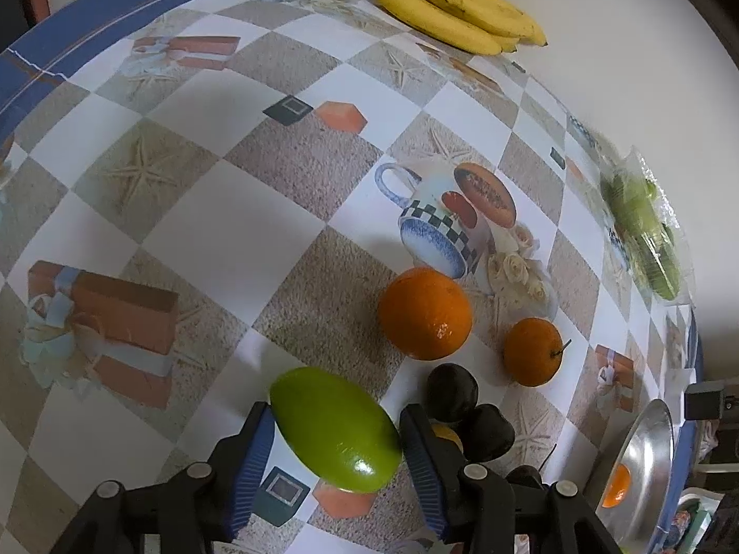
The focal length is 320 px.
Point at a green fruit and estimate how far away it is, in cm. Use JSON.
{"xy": [334, 427], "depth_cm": 10.5}
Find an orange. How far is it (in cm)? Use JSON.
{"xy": [424, 312], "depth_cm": 11.9}
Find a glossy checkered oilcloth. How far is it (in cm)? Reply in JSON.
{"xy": [207, 185], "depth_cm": 13.8}
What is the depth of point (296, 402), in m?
0.110
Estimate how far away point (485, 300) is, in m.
0.166
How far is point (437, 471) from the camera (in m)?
0.077
